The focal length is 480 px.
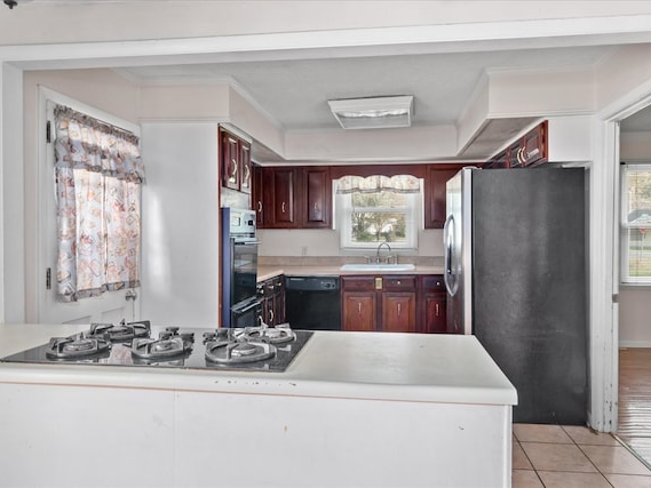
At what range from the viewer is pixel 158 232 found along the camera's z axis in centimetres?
343

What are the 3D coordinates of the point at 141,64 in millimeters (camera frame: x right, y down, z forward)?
(-795, -775, 2089)

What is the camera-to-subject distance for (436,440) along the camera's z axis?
48.8 inches

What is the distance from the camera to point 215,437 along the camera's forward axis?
1316 millimetres

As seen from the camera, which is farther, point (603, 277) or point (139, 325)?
point (603, 277)

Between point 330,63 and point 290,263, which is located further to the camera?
point 290,263

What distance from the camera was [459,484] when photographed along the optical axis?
123cm

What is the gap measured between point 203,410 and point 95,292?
1795 mm

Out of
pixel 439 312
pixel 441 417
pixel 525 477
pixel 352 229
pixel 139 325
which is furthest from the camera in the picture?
pixel 352 229

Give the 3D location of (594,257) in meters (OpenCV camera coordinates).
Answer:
(1.74, 0.09, 3.12)

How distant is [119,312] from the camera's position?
3.14m

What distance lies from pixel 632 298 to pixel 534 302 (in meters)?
2.66

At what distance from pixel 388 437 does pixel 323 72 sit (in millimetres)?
2638

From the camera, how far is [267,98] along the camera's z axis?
3.93 m

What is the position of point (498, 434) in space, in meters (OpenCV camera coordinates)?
(0.44, 0.48, 1.22)

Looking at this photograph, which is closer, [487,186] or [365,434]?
[365,434]

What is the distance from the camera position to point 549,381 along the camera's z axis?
3215mm

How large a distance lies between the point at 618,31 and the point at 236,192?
270cm

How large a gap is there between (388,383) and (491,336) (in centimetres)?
225

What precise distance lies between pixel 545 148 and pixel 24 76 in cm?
303

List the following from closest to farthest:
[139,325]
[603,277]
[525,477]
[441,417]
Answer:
[441,417] → [139,325] → [525,477] → [603,277]

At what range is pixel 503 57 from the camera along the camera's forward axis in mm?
2994

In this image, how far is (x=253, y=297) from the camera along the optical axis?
392 centimetres
